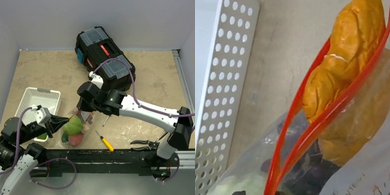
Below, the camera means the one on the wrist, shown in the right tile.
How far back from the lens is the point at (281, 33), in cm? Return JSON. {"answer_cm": 36.7}
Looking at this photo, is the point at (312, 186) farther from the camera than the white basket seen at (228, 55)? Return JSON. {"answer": false}
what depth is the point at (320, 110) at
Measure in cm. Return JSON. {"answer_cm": 13.9}
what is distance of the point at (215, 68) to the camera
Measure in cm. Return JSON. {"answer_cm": 32.3}
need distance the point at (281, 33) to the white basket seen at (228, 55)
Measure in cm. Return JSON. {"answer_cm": 7.0}
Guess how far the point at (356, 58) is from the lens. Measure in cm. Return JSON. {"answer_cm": 14.5}
